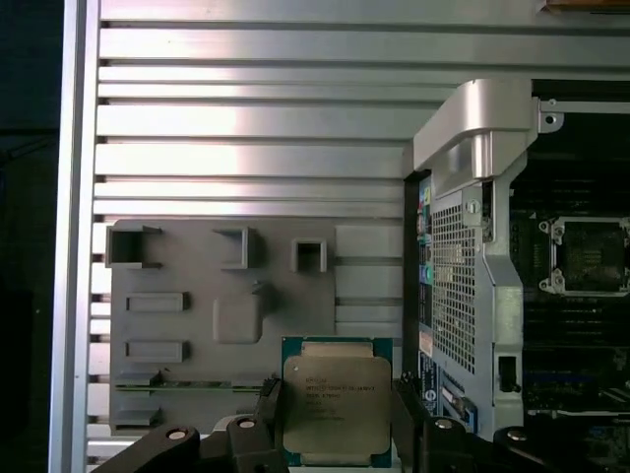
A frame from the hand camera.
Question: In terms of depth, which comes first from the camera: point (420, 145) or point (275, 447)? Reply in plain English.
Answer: For point (420, 145) versus point (275, 447), closer to the camera is point (275, 447).

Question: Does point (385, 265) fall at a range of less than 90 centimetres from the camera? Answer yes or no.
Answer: yes

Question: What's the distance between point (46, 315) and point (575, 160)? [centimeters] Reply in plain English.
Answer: Point (46, 315) and point (575, 160) are 142.0 centimetres apart.

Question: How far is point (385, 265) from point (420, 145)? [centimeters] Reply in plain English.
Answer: Point (385, 265) and point (420, 145) are 12.6 centimetres apart.

